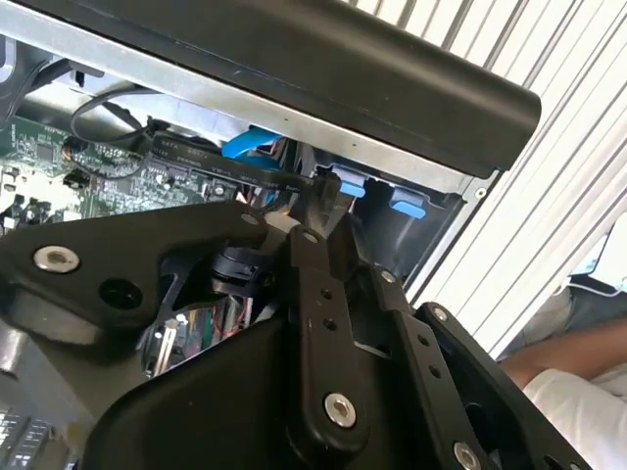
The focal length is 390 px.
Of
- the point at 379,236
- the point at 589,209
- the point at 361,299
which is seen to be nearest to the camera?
the point at 361,299

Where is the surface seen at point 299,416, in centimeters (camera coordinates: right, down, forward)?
(-0.2, 2.9, 6.1)

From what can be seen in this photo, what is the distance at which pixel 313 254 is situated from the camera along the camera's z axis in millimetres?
113

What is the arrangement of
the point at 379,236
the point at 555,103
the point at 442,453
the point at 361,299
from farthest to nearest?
the point at 555,103 > the point at 379,236 > the point at 361,299 > the point at 442,453

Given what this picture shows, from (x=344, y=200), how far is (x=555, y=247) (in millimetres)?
345

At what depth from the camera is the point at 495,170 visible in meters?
0.164

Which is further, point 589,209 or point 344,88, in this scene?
point 589,209

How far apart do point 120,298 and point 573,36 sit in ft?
1.236

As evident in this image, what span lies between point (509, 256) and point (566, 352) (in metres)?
0.460

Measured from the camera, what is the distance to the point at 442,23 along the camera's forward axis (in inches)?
11.45

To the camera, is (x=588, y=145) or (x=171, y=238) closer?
(x=171, y=238)

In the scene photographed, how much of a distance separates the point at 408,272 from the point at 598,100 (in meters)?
0.269

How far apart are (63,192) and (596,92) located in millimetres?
456

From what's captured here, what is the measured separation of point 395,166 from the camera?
159 millimetres

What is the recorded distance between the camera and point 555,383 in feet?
2.262

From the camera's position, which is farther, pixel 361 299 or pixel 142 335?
pixel 361 299

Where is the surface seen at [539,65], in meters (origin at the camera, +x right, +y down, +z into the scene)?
(0.185, -0.139, 0.314)

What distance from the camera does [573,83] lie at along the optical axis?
324 millimetres

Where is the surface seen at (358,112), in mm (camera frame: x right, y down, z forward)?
(17, -46, 145)

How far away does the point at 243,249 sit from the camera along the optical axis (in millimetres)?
109

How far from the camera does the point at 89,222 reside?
7.8 centimetres

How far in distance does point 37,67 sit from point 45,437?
1.191 ft

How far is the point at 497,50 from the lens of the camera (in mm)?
305
